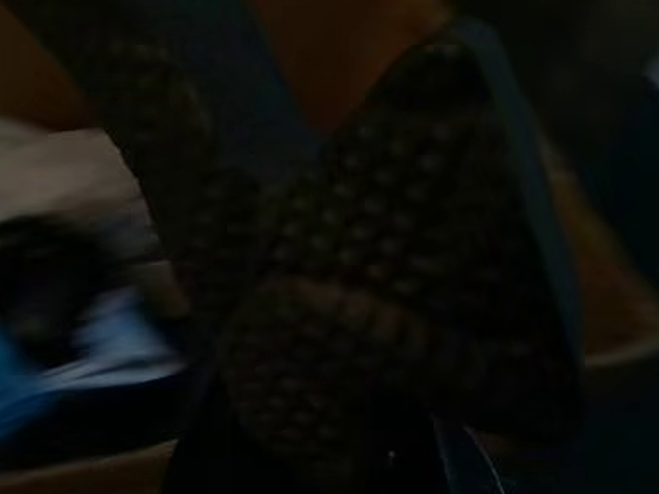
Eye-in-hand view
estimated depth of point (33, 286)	33.7 cm
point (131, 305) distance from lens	32.0 cm
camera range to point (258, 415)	6.5 cm
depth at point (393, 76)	4.9 cm
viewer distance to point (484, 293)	5.2 cm
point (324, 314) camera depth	5.6 cm
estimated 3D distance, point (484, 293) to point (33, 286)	32.6 cm
